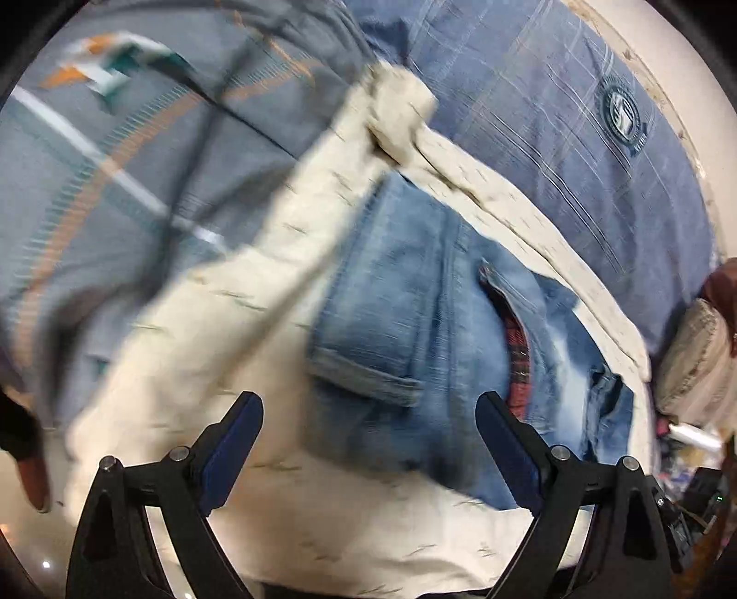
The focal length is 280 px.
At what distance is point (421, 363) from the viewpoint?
0.142 meters

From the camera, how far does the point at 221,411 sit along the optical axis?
0.402 feet

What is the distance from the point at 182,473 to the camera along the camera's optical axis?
0.056 m

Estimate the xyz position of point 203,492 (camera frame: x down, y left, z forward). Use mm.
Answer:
(47, 44, 55)

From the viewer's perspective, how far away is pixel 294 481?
0.394 ft

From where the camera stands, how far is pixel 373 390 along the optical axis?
0.423ft

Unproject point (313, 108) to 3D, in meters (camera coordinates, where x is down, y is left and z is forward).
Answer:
(-0.175, 0.045, 0.189)

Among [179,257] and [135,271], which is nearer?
[135,271]

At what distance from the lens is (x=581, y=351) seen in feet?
0.877

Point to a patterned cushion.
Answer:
(691, 360)

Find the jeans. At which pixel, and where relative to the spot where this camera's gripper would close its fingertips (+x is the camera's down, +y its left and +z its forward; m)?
(415,323), offset (-0.031, -0.026, 0.018)

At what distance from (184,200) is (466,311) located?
169 mm

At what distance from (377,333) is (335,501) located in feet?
0.300

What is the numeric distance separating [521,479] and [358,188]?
0.215 metres

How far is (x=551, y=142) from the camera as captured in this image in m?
0.334

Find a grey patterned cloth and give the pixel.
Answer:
[115, 184]

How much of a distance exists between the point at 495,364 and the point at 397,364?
2.65 inches

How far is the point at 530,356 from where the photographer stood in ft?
0.549

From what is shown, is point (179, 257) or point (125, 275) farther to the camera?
point (179, 257)
